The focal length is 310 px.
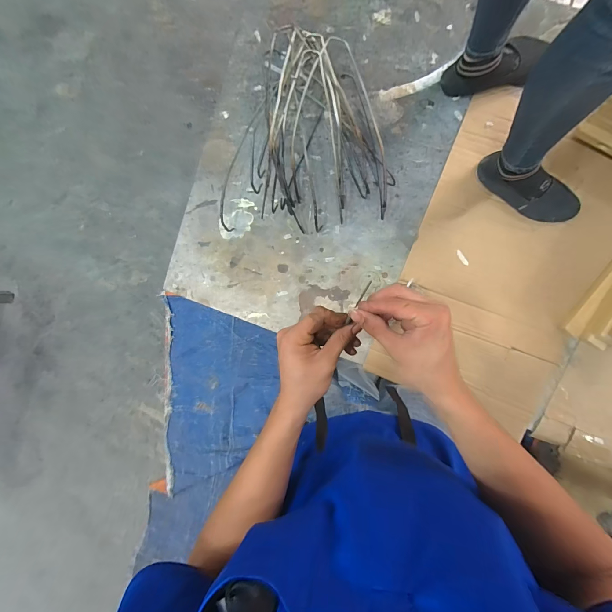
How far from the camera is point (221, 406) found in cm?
155.1

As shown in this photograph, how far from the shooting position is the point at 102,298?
154.5 centimetres

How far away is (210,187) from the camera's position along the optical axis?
2.918 feet

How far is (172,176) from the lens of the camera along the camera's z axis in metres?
1.484

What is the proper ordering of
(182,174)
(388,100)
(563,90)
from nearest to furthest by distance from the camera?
(563,90) < (388,100) < (182,174)

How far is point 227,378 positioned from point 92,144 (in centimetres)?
127.8

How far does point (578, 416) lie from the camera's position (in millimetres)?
827

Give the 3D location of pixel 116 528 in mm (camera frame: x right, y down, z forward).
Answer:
(-1127, 1326, 1843)

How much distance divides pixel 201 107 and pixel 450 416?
1.603m

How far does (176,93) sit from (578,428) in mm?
1907

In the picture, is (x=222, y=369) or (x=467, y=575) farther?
(x=222, y=369)

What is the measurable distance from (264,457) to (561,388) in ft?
2.832

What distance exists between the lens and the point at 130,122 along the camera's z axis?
141.9 cm

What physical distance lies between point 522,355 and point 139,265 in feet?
5.236

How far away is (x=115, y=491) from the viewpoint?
5.863 ft

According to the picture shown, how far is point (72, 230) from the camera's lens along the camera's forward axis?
1561 mm

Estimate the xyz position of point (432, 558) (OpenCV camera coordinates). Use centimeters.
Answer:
(9.5, 18.9, 23.1)

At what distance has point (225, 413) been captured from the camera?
154.7 cm

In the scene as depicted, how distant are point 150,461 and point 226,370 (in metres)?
0.671

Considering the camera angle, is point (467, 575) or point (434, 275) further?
point (434, 275)

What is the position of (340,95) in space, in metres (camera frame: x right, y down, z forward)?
(0.085, -0.515, 0.756)

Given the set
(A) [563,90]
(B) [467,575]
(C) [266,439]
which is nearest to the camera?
(B) [467,575]

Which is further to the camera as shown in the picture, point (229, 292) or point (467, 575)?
point (229, 292)
